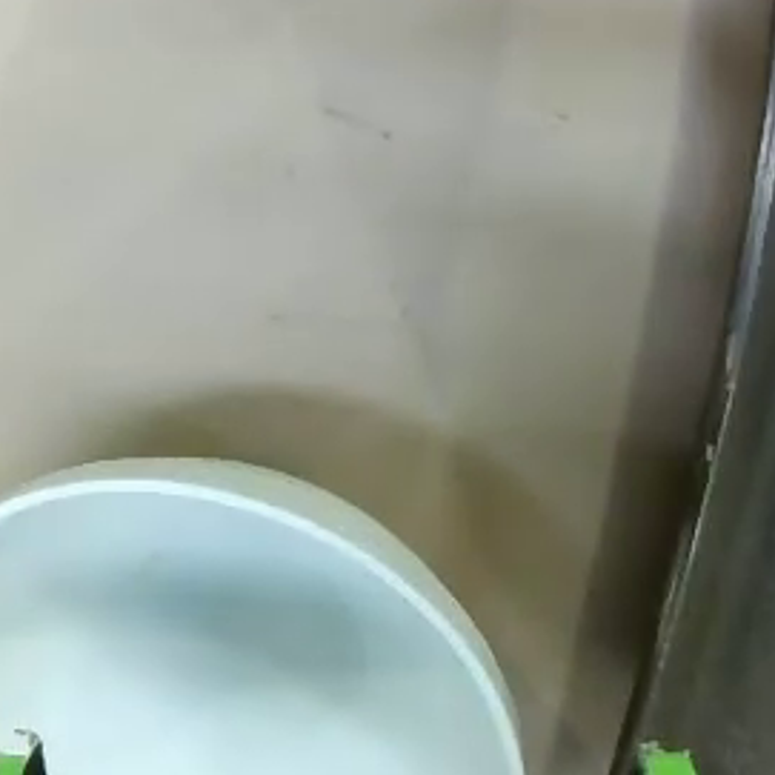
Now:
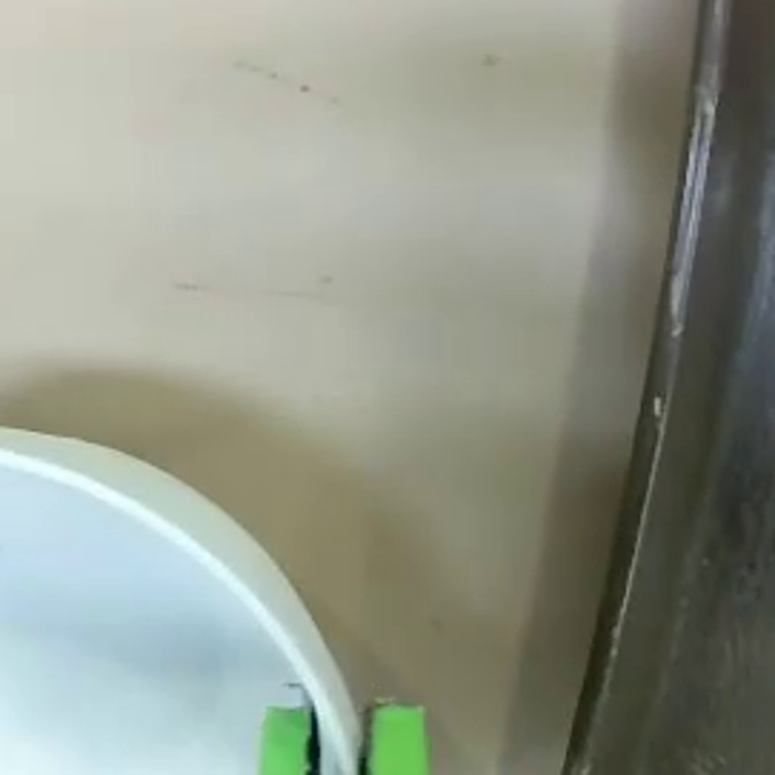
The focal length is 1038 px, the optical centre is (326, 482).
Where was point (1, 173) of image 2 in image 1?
[97, 205]
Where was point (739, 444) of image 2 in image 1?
out of view
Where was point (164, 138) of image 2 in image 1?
[256, 180]
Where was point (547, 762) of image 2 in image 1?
[592, 753]
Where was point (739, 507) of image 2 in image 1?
out of view
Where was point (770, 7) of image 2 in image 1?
out of view
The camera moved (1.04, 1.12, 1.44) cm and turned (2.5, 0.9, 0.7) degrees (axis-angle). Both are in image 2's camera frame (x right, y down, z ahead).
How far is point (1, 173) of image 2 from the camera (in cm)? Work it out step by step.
Match in image 1: (97, 205)
Lens distortion: too large to triangulate
Estimated depth ~ 16.2 cm
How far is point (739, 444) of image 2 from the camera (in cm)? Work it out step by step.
Match in image 1: out of view, so can't triangulate
Estimated depth ~ 15.9 cm
